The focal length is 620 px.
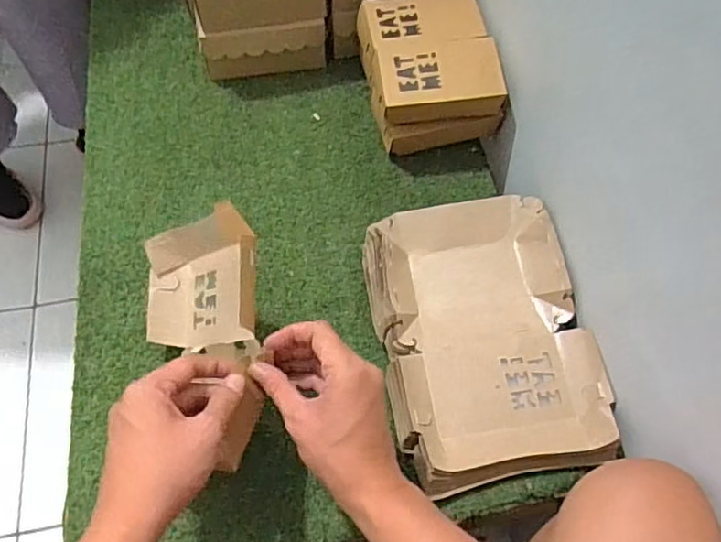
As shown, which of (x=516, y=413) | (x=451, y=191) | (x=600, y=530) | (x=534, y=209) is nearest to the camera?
(x=600, y=530)

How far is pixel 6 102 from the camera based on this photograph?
3.741ft

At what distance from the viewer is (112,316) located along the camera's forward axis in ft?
2.246

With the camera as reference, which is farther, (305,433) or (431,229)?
(431,229)

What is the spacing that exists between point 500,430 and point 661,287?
20.8 centimetres

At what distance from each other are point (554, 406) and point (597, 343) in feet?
0.253

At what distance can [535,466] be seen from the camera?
60.0 cm

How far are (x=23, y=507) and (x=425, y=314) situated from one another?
0.774 metres

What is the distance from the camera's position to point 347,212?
766 mm

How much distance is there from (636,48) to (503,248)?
0.849 ft

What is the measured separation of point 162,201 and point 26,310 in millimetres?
586

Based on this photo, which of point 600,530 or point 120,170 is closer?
point 600,530

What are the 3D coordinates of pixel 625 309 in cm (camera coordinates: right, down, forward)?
(24.2, 3.6, 56.5)

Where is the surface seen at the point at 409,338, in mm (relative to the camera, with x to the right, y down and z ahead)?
(52, 71, 655)

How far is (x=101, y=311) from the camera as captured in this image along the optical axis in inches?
27.01

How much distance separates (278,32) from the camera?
83.5 centimetres

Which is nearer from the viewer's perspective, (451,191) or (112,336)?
(112,336)

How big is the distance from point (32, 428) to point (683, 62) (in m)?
1.095

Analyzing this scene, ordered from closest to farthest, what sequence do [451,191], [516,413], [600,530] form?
[600,530] < [516,413] < [451,191]

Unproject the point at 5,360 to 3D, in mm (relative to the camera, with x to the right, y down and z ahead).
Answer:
(-645, 162, 1121)

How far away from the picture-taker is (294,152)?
81.4 cm

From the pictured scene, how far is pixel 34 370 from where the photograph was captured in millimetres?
1116

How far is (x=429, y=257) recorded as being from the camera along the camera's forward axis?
70.3cm
